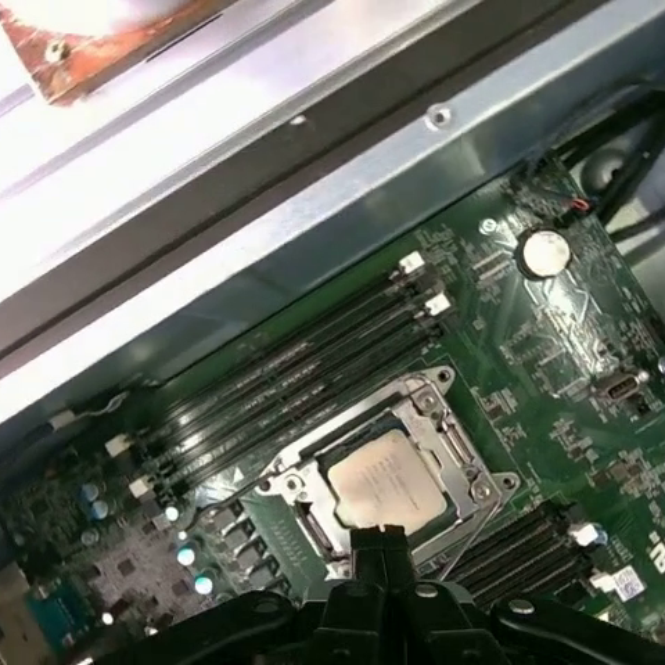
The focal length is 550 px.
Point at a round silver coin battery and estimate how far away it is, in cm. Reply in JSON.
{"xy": [543, 252], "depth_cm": 24.0}
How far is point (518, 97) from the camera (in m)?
0.097
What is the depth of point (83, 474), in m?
0.250
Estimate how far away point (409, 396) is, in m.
0.241
